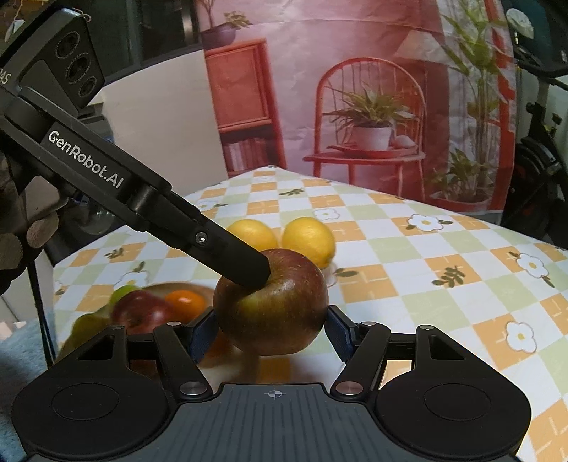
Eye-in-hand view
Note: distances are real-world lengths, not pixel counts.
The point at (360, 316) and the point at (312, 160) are 75.2 cm apart.
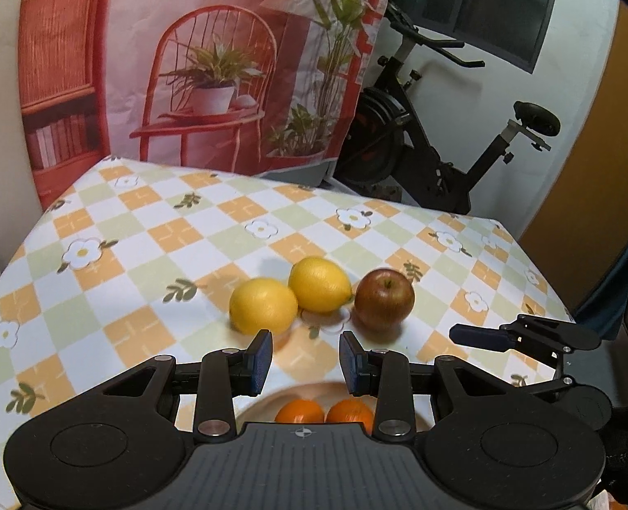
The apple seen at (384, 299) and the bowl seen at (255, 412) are 15.8 cm apart.
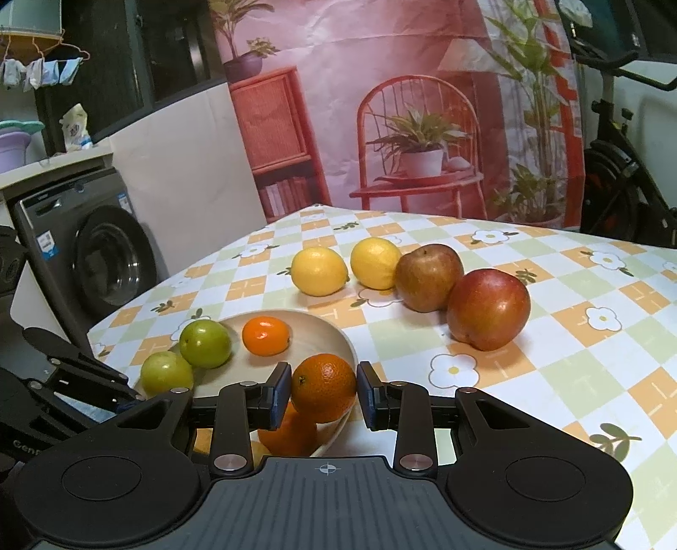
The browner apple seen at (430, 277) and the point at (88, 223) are 112.1 cm apart.
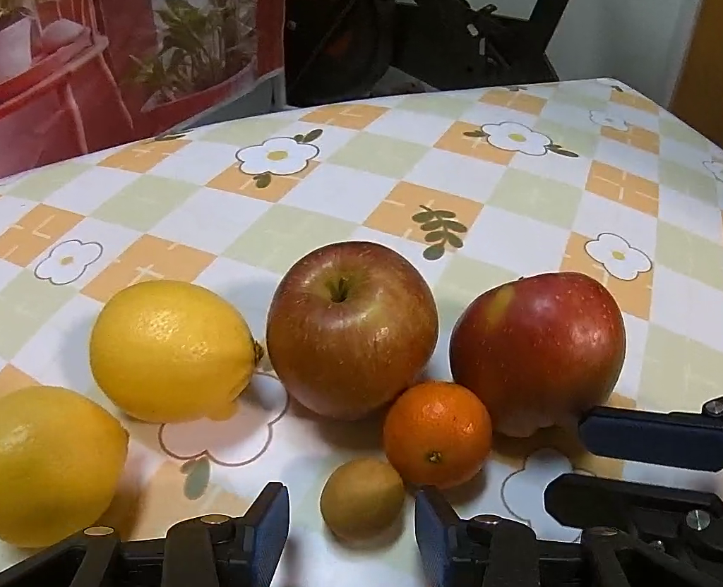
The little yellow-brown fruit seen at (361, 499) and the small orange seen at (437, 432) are 3.3 cm apart.
